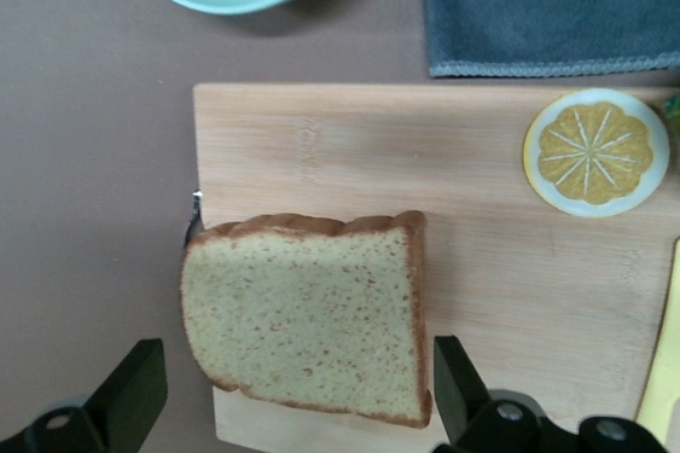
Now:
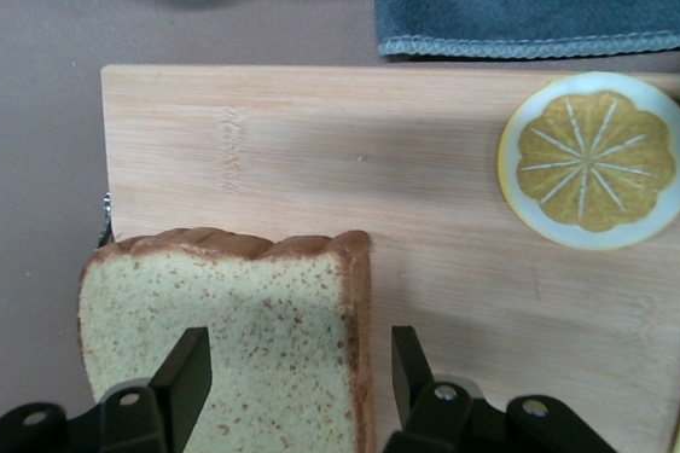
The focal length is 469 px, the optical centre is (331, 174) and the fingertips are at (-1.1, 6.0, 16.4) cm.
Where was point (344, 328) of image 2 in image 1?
[409, 285]
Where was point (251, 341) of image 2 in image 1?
[332, 300]
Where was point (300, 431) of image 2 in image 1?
[372, 368]
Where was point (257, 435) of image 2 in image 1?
[336, 374]
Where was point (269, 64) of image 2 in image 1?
[336, 81]
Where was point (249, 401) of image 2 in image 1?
[330, 347]
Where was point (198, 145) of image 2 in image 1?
[280, 147]
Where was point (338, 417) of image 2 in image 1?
[403, 354]
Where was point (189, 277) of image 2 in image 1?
[279, 252]
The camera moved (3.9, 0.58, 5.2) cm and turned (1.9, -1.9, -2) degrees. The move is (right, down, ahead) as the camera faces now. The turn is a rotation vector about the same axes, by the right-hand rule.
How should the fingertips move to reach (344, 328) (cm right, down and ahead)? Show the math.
Match in image 1: (409, 285)
Lens distortion: small
Without the rotation = (409, 285) rotated by (-1.9, 1.9, 2) degrees = (422, 305)
Disparity in x = 422 - 344 = 78 px
Pixels from centre = 422 - 331 = 91 px
Depth = (focal length · move right - pixels from centre · move ahead) / disparity = (469 · 3.9 - 91 · 5.2) / 78 = (1829.1 - 473.2) / 78 = 1355.9 / 78 = 17.4 cm
Right of the camera = (x - centre x) · depth / focal length = (344 - 331) · 17.4 / 469 = 0.5 cm
Down from the camera = (y - centre y) · depth / focal length = (328 - 174) · 17.4 / 469 = 5.7 cm
Offset = (right, down, depth) - fingertips = (0.5, 5.7, 17.4) - (-1.1, 6.0, 16.4) = (1.6, -0.3, 1.0) cm
Between the fingers? maybe
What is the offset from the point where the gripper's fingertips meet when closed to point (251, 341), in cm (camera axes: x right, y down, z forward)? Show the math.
Match in image 1: (332, 300)
Lens distortion: small
Without the rotation = (332, 300) rotated by (-1.9, 1.9, 2) degrees = (343, 317)
Disparity in x = 343 - 251 = 92 px
Pixels from centre = 343 - 331 = 12 px
Depth = (focal length · move right - pixels from centre · move ahead) / disparity = (469 · 3.9 - 12 · 5.2) / 92 = (1829.1 - 62.4) / 92 = 1766.7 / 92 = 19.2 cm
Right of the camera = (x - centre x) · depth / focal length = (251 - 331) · 19.2 / 469 = -3.3 cm
Down from the camera = (y - centre y) · depth / focal length = (341 - 174) · 19.2 / 469 = 6.8 cm
Offset = (right, down, depth) - fingertips = (-3.3, 6.8, 19.2) - (-1.1, 6.0, 16.4) = (-2.2, 0.8, 2.8) cm
Between the fingers? no
